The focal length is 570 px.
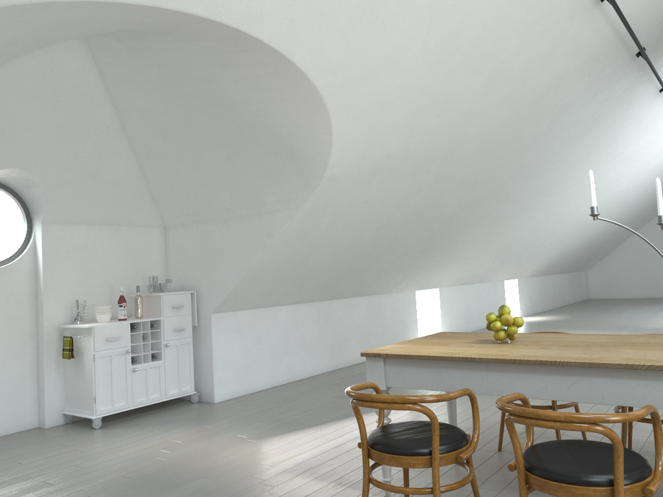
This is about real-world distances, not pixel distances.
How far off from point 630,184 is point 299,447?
1052cm

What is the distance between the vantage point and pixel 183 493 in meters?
3.40

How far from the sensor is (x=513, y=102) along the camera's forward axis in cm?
592

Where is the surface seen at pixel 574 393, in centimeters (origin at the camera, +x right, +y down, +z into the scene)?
(108, 72, 256)

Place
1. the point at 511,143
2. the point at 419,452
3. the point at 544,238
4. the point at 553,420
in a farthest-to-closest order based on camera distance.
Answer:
the point at 544,238, the point at 511,143, the point at 419,452, the point at 553,420

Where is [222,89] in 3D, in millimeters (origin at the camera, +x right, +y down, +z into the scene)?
(-820, -1066, 4315)

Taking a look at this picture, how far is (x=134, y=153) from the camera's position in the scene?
5.40m

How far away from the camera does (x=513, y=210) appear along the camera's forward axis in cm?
890

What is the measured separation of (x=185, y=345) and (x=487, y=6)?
13.9 ft

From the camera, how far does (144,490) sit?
11.4 ft

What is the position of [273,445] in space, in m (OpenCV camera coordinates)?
(-0.43, 1.59, 4.27)

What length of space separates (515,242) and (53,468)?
8567 millimetres

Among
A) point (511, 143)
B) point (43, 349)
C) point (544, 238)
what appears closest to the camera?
point (43, 349)

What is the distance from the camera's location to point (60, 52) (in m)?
4.31

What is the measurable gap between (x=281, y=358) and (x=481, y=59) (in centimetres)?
394

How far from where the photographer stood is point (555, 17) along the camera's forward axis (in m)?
5.04

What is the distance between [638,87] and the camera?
7627 mm

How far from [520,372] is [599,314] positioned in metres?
11.8

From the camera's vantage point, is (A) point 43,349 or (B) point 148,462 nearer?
(B) point 148,462

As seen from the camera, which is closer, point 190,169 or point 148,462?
point 148,462

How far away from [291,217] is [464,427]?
2332mm

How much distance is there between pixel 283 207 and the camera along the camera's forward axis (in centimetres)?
536
